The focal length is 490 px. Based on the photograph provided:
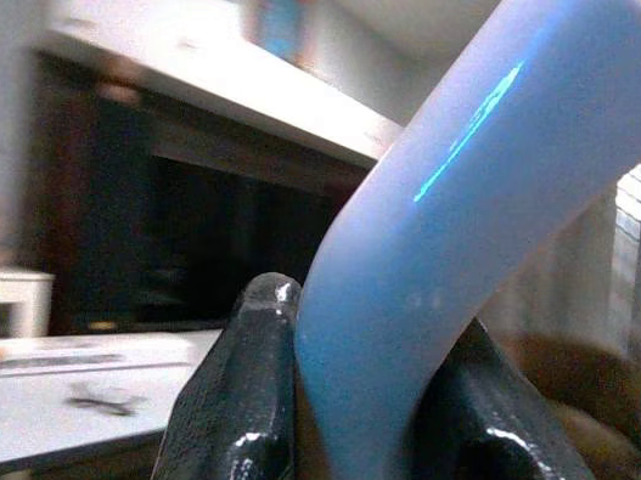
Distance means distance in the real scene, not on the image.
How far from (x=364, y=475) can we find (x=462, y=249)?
34 mm

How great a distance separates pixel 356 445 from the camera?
0.07 m

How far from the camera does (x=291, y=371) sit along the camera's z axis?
6.3cm

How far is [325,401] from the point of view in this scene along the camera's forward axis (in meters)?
0.06

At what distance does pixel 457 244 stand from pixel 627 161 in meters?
0.02

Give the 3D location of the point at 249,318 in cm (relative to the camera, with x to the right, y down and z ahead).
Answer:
(-1.0, 1.1, 7.0)

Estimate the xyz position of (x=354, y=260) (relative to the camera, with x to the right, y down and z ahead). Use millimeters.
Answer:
(4, 3, 62)

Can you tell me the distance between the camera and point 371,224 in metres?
0.06

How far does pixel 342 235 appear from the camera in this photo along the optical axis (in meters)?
0.06

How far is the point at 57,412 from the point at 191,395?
3.027 feet

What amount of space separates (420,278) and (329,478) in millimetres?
32

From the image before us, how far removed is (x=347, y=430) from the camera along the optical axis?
65 mm

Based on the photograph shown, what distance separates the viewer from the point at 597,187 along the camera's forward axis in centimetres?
6.2

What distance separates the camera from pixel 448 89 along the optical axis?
6.3cm
